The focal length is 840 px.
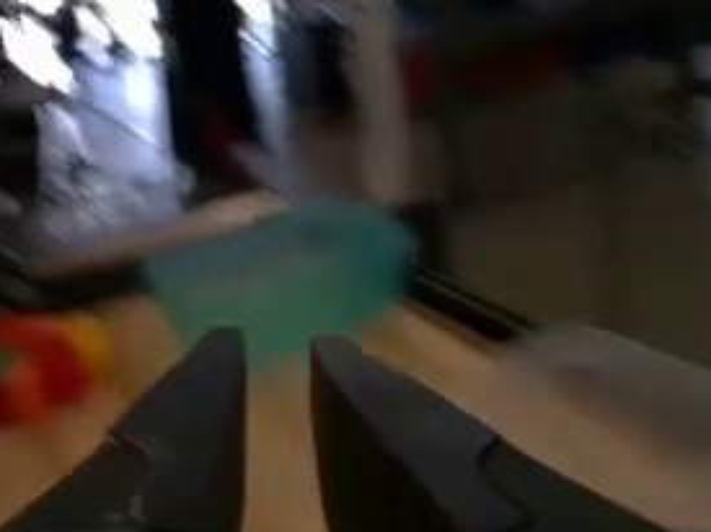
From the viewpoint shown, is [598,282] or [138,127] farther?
[138,127]

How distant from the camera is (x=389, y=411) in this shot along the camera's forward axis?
0.275 ft

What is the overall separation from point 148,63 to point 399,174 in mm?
1585

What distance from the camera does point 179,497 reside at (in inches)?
2.53

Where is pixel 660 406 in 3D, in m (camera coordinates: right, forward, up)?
(0.149, 0.460, -0.070)

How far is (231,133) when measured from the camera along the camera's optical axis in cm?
402.3

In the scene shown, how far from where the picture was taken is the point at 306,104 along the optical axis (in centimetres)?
430.7

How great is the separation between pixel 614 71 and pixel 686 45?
0.29 meters

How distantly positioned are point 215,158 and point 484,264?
5.614 feet

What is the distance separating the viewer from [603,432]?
0.50 m

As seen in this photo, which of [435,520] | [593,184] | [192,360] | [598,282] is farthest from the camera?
[593,184]

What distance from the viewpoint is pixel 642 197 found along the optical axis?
3.22m

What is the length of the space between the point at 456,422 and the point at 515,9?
142.64 inches

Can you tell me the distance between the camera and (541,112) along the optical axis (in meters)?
3.70

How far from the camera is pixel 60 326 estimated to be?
0.65 metres

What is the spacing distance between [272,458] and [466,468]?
1.486 ft

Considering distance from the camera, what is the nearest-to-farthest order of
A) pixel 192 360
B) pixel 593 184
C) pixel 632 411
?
pixel 192 360
pixel 632 411
pixel 593 184

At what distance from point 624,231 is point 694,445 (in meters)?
2.61

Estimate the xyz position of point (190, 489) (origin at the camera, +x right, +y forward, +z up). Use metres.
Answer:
(-0.013, 0.065, -0.017)

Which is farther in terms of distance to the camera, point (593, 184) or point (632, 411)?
point (593, 184)

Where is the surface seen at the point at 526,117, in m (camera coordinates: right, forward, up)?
(0.695, 3.689, 0.630)

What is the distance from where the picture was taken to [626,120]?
3564 millimetres

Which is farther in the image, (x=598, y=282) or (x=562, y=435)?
(x=598, y=282)
